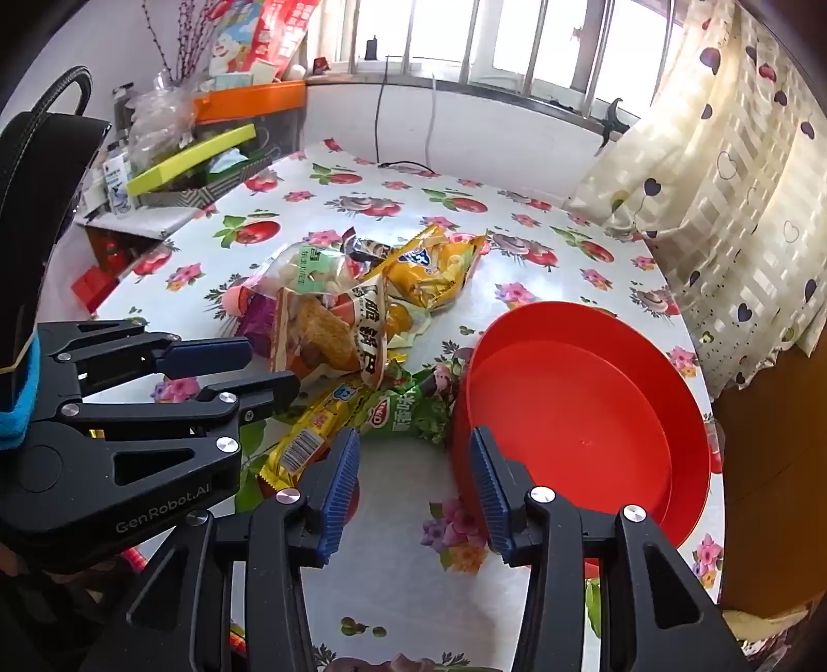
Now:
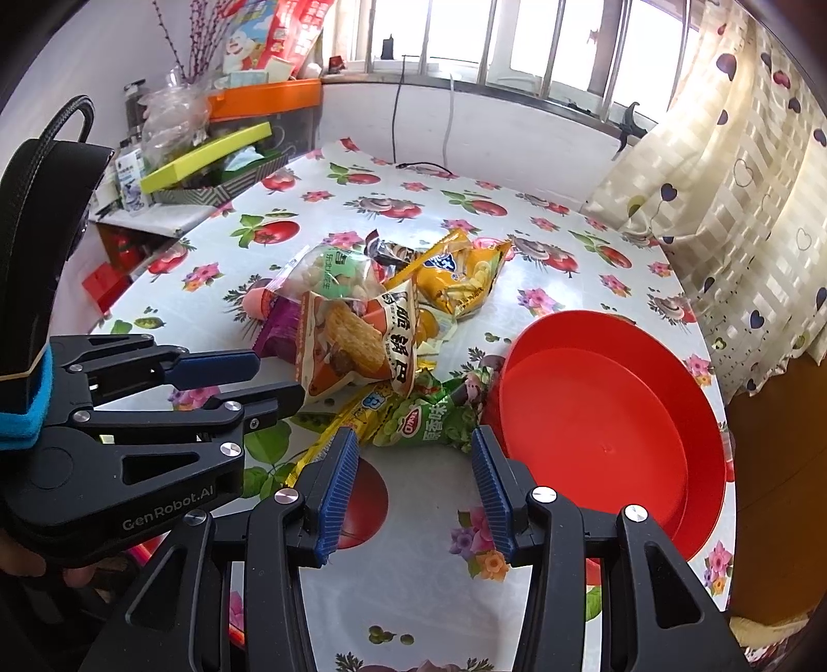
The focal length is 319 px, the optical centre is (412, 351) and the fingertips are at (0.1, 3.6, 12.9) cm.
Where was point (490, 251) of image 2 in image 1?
[463, 245]
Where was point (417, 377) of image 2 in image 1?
[387, 368]
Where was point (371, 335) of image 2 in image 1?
[340, 327]
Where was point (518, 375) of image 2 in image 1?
[492, 367]
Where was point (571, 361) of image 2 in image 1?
[548, 353]
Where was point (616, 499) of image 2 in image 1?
[598, 492]
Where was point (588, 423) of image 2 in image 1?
[566, 415]
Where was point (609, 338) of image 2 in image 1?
[588, 331]
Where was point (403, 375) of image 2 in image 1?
[372, 366]
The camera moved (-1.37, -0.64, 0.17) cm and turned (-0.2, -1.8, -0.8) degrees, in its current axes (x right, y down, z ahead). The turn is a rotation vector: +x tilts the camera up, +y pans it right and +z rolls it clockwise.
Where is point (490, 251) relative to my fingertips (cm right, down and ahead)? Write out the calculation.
In image 1: (463, 245)
Lens distortion: too large to triangulate
Estimated depth ≈ 27.5 cm
Right of the camera ≈ 7.1 cm
Down from the camera ≈ -9.2 cm
From the fingertips = (right, down, depth) - fingertips = (7.1, -9.2, 27.5) - (0.1, 3.6, 12.9) = (7.0, -12.8, 14.6) cm
Between the fingers? no
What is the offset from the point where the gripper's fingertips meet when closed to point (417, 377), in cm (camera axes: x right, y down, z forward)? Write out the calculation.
In image 1: (387, 368)
Lens distortion: small
Without the rotation = (387, 368) rotated by (0.2, 1.8, 0.8) degrees = (397, 367)
Disparity in x = 397 - 417 = -20 px
Pixels from centre = 397 - 412 = -15 px
Depth = (focal length · move right - pixels from centre · move ahead) / disparity = (319 · (-1.37) - (-15) · 0.17) / (-20) = (-437.03 - (-2.55)) / (-20) = -434.48 / (-20) = 21.7 cm
Right of the camera = (x - centre x) · depth / focal length = (417 - 412) · 21.7 / 319 = 0.3 cm
Down from the camera = (y - centre y) · depth / focal length = (377 - 351) · 21.7 / 319 = 1.8 cm
From the fingertips = (right, down, depth) - fingertips = (0.3, 1.8, 21.7) - (0.1, 3.6, 12.9) = (0.2, -1.8, 8.8) cm
Between the fingers? no
